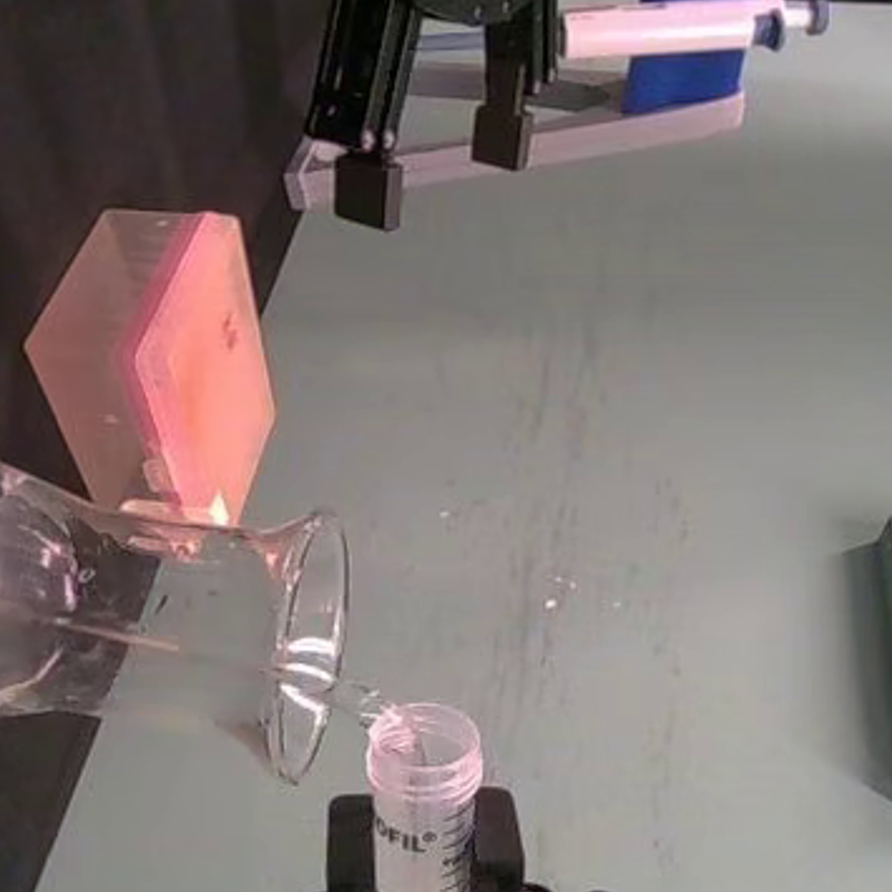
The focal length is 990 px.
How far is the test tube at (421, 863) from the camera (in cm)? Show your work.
Physical size ≈ 1.4 cm
Endpoints: (375, 863), (468, 863)
Size in the image = 468 - 375 = 93 px
Depth = focal length · physical size / size in the image = 990 · 1.4 / 93 = 14.9 cm
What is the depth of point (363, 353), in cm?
104.1
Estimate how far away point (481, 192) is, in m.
1.183
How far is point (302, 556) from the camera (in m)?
0.150
